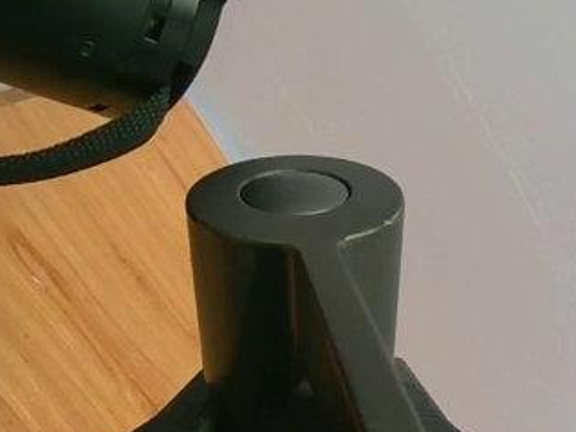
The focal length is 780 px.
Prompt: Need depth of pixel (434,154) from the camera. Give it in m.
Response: 0.760 m

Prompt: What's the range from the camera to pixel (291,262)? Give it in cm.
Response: 9.5 cm

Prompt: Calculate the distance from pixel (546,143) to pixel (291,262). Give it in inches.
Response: 27.2 in

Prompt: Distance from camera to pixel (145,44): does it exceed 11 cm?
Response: yep

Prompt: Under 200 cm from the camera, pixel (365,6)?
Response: yep

